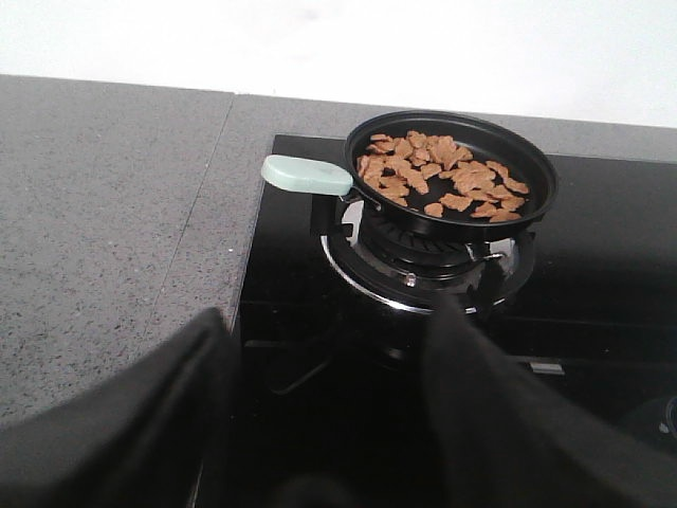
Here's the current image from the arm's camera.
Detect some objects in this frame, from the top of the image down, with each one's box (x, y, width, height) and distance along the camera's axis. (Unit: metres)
- black frying pan: [261, 111, 296, 131], 0.428 m
- brown meat piece: [406, 130, 20, 18], 0.450 m
- brown meat piece: [395, 138, 19, 21], 0.442 m
- black gas stove: [232, 156, 445, 351], 0.394 m
- brown meat piece: [384, 156, 27, 19], 0.421 m
- brown meat piece: [486, 161, 23, 19], 0.438 m
- brown meat piece: [420, 163, 22, 17], 0.423 m
- brown meat piece: [399, 168, 30, 27], 0.405 m
- brown meat piece: [379, 175, 27, 12], 0.408 m
- brown meat piece: [504, 178, 25, 17], 0.418 m
- brown meat piece: [487, 185, 27, 15], 0.407 m
- brown meat piece: [379, 185, 30, 13], 0.395 m
- brown meat piece: [465, 189, 33, 14], 0.401 m
- brown meat piece: [439, 193, 34, 19], 0.391 m
- brown meat piece: [501, 196, 24, 16], 0.399 m
- brown meat piece: [424, 202, 19, 15], 0.379 m
- brown meat piece: [471, 202, 27, 16], 0.390 m
- brown meat piece: [490, 208, 30, 14], 0.385 m

